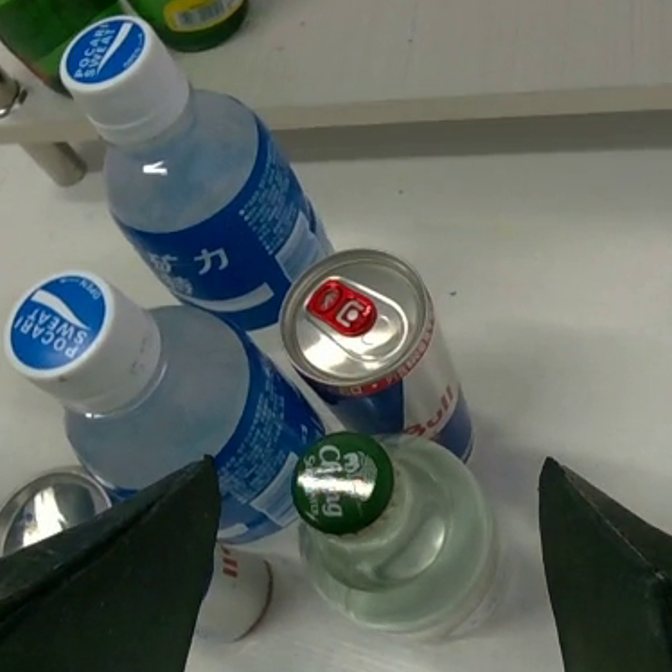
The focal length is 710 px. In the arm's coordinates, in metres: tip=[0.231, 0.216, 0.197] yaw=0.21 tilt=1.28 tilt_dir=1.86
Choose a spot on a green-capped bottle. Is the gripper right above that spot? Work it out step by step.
Green-capped bottle: at (396, 534)
Going straight down, the gripper lands at: (423, 529)
Offset right in the image: about -0.006 m
Offset up in the image: about -0.002 m
Image right, in the arm's axes = (cos(yaw), sin(yaw)) = (cos(0.21), sin(0.21)) = (0.978, 0.208)
Image up, in the arm's axes = (-sin(yaw), cos(yaw)) = (-0.208, 0.978)
Move = offset right * image right + offset up * image up = -0.006 * (0.978, 0.208) + (-0.002) * (-0.208, 0.978) = (-0.005, -0.003) m
Goal = tip + move = (0.231, 0.216) + (-0.005, -0.003) = (0.226, 0.213) m
Length of the move = sqrt((-0.005)^2 + (-0.003)^2) = 0.006 m
Lined up (within 0.02 m)? 0.006 < 0.02, so yes
